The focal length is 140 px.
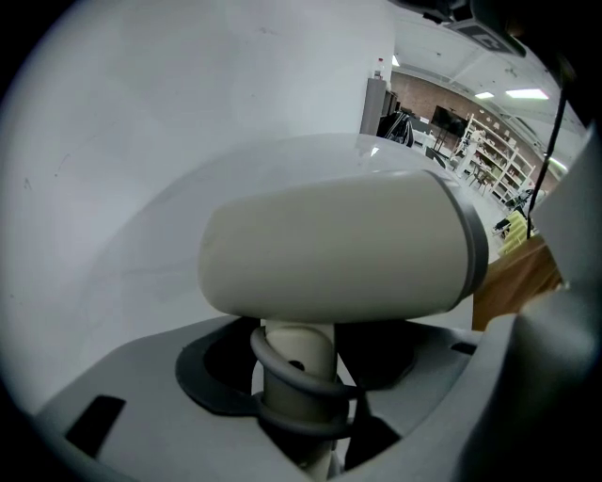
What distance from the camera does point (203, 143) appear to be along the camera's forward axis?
24.4 centimetres
